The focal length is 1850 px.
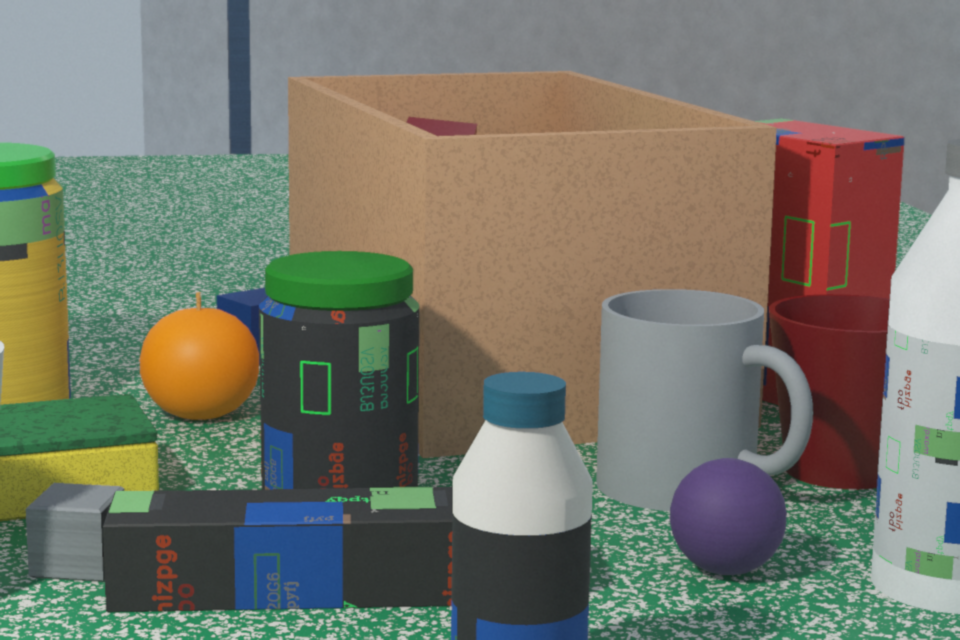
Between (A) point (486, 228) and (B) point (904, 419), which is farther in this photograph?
(A) point (486, 228)

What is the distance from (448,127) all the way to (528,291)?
0.243 metres

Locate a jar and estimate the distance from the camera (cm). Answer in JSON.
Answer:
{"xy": [339, 372], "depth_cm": 86.0}

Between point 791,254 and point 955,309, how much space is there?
1.016 ft

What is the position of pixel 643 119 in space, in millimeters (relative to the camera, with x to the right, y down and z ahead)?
(102, -124, 1146)

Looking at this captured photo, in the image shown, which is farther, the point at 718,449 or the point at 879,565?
the point at 718,449

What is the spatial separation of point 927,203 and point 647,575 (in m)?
3.954

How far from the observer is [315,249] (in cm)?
117.3

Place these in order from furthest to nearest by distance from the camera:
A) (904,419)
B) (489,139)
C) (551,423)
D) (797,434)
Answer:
(489,139) > (797,434) > (904,419) > (551,423)

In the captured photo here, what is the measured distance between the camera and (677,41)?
5.011 metres

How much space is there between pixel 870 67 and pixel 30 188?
3908mm

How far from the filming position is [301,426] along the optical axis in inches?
34.22

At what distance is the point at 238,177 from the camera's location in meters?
1.866

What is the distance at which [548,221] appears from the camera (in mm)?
972

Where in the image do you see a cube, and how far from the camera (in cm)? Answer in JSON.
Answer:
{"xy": [68, 532], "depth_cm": 79.7}

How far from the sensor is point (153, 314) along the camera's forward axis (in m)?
1.286

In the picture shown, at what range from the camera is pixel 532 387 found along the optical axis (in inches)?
26.19

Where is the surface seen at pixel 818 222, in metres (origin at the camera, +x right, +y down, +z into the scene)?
(0.191, -0.055, 1.042)

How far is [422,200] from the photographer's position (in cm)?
95.1
